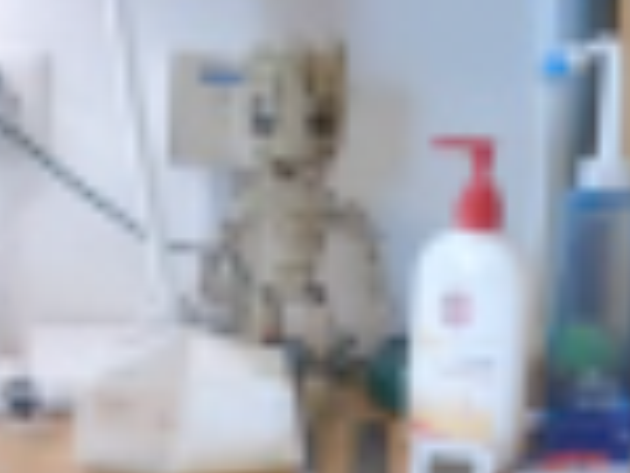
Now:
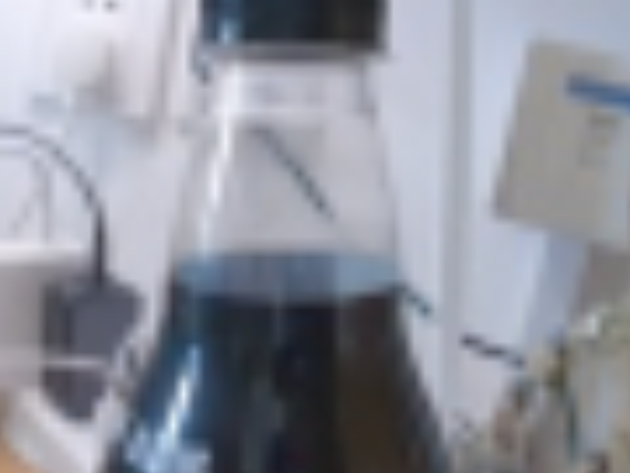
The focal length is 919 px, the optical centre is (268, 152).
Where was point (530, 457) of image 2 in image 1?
[226, 299]
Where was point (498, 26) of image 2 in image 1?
[151, 48]
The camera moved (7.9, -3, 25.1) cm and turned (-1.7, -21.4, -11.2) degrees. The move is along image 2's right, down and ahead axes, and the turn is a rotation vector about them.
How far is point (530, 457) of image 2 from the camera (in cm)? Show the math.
Match in image 1: (226, 299)
Lens distortion: too large to triangulate
Estimated depth ≈ 36.7 cm
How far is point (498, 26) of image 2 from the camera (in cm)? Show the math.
Match in image 1: (151, 48)
Lens distortion: too large to triangulate
Estimated depth ≈ 46.0 cm
